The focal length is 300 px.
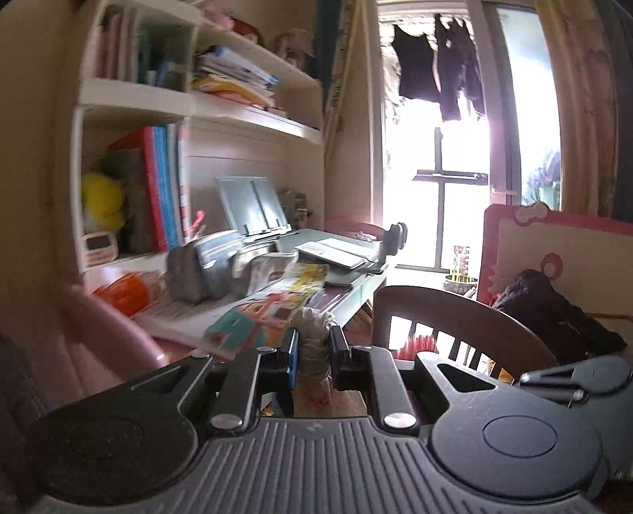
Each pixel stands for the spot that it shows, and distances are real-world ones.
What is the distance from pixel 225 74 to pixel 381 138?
892mm

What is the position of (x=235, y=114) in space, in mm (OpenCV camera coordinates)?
(-227, -429, 769)

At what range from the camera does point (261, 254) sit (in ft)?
1.840

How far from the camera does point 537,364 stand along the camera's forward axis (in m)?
0.308

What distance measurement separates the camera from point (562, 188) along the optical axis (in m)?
0.937

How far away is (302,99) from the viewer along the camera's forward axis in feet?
4.090

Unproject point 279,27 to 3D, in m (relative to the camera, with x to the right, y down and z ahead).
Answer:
(-0.160, -1.123, 1.091)

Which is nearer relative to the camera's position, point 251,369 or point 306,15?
point 251,369

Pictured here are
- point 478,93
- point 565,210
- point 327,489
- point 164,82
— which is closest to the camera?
point 327,489

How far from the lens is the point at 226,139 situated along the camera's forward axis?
97.7 cm

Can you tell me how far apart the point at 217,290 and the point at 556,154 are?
180.8 cm

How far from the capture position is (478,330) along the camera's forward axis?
1.463ft

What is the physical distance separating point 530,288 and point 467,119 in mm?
1577

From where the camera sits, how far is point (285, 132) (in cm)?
102.3

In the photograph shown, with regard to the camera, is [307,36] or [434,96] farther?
[434,96]

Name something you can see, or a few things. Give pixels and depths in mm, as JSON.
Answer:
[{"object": "chair", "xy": [455, 312], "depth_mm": 495}, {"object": "cluttered bench", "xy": [356, 288], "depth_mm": 685}]

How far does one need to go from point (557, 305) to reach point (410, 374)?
107.5 cm

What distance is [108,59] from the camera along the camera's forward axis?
1.296 ft
